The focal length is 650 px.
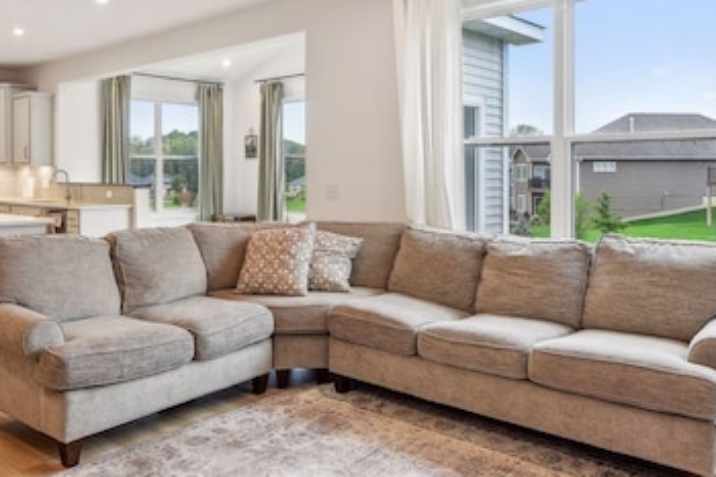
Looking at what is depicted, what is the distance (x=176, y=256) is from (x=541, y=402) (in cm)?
216

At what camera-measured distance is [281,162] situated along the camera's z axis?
8.65m

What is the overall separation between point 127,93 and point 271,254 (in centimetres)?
541

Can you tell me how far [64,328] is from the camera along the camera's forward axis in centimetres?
308

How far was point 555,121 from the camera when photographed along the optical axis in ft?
13.9

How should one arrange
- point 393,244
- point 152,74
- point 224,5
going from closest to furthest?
point 393,244 < point 224,5 < point 152,74

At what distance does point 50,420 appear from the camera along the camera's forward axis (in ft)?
9.13

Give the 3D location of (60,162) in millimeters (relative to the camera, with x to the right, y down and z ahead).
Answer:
(-3980, -1010, 8248)

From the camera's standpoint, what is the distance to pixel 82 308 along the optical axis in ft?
10.9

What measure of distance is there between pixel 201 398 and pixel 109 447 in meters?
0.71

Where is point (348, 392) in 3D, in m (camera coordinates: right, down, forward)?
(-0.07, 0.88, 3.86)

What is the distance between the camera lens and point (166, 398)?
10.4ft

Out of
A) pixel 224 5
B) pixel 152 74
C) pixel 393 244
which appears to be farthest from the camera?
pixel 152 74

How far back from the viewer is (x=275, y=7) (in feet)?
17.7

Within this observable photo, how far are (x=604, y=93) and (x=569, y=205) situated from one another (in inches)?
28.8

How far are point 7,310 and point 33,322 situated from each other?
0.88ft

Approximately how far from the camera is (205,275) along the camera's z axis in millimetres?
4071

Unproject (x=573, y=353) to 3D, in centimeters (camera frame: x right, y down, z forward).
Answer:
(92, 48, 295)

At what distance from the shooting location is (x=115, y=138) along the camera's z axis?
8.46 meters

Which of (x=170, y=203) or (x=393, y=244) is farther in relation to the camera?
(x=170, y=203)

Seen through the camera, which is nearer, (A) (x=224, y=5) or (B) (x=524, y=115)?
(B) (x=524, y=115)

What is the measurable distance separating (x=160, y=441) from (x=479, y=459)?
1.46 meters
